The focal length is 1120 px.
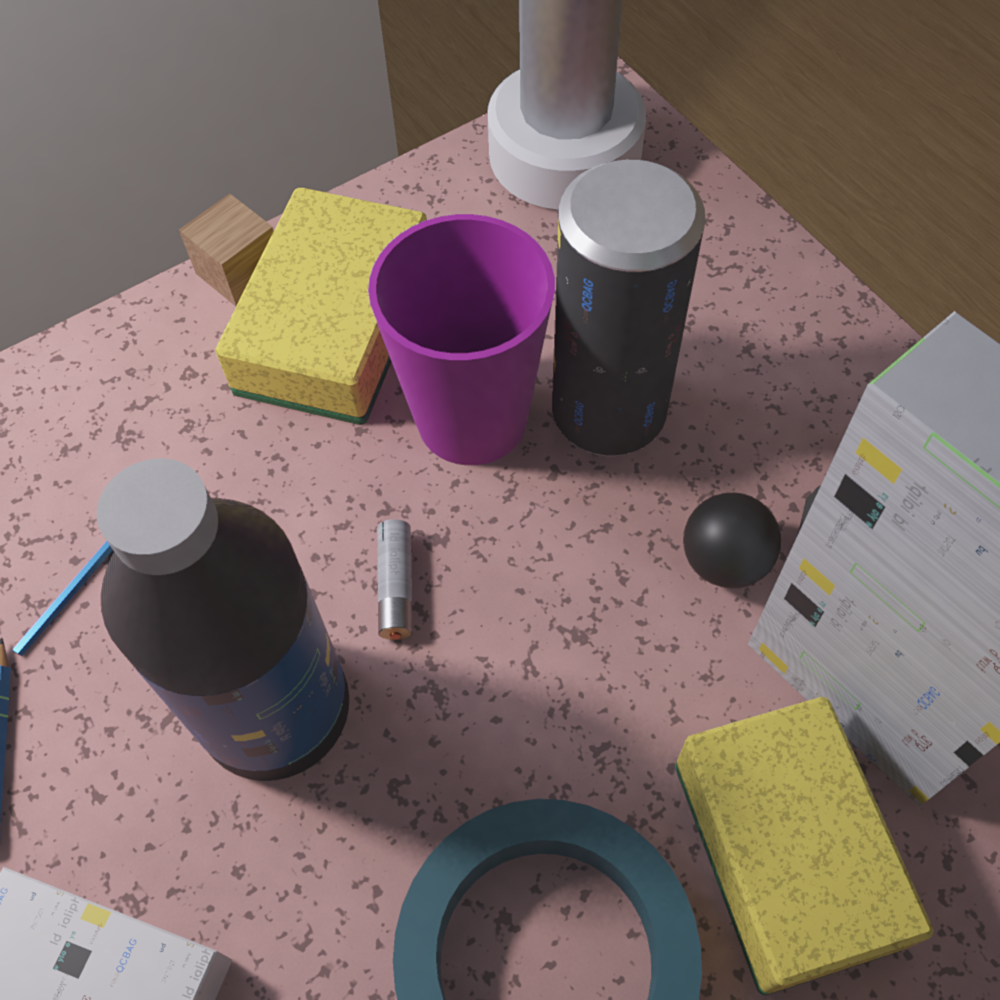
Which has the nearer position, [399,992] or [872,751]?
[399,992]

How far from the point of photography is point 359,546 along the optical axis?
0.488 meters

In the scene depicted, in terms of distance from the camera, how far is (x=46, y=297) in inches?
37.41

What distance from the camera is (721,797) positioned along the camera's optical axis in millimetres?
396

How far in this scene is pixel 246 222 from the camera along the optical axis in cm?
53.8

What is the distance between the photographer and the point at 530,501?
49.7 cm

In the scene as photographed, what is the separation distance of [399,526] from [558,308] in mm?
114

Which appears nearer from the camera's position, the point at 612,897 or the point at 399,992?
the point at 399,992

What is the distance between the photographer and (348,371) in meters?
0.490

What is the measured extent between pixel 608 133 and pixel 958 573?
1.060 ft

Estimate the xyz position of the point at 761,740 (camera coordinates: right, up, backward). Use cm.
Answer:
(9.5, -8.7, -40.6)

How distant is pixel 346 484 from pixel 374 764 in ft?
0.423

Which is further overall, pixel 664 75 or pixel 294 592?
pixel 664 75

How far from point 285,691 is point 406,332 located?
6.88 inches

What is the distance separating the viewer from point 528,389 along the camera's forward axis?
46.9 centimetres

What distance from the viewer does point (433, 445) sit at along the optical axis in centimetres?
50.0

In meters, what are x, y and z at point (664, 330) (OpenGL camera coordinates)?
(0.063, 0.065, -0.429)
